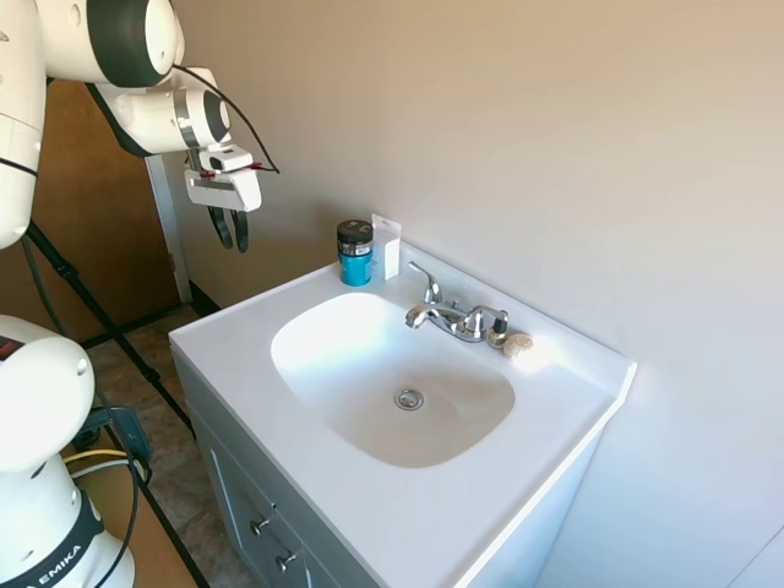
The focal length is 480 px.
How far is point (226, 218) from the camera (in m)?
1.010
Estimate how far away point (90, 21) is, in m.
0.391
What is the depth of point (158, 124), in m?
0.775
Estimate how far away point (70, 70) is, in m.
0.425
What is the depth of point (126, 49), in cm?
40.8
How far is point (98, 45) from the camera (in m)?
0.402
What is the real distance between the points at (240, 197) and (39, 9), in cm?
51.6
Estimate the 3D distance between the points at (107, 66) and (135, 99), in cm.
40.6
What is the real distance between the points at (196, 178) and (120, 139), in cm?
21.0
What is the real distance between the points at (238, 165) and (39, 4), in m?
0.503
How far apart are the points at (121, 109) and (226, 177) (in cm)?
21.1
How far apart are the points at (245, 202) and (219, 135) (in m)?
0.130
